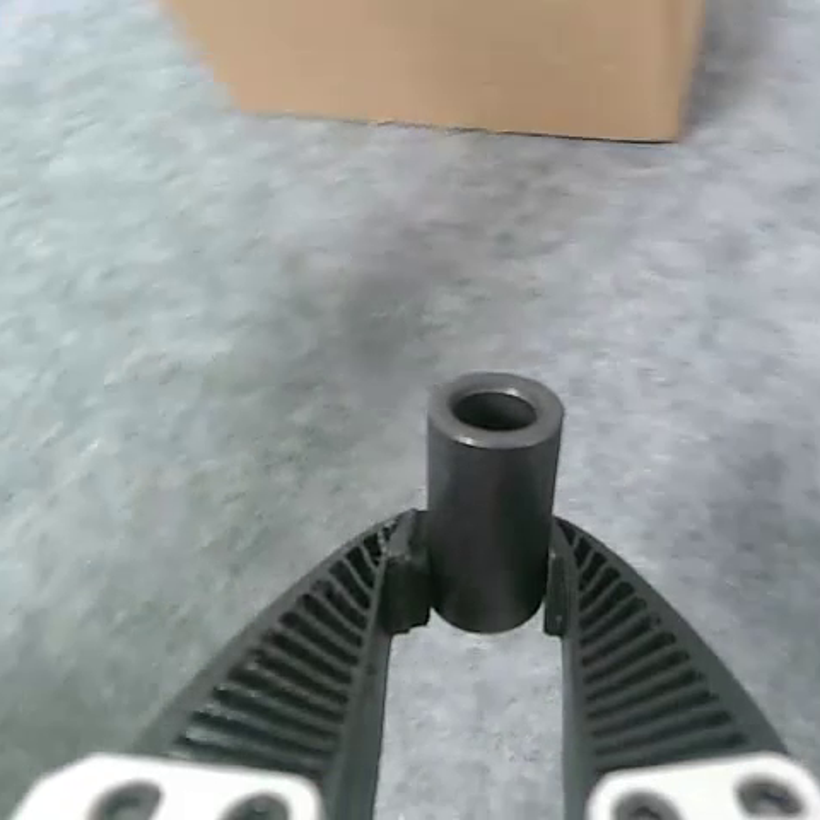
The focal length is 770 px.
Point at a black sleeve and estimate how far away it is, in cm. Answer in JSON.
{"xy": [492, 496], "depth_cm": 11.1}
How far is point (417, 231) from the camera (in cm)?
28.2
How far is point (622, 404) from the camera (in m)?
0.242
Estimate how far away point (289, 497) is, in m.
0.249
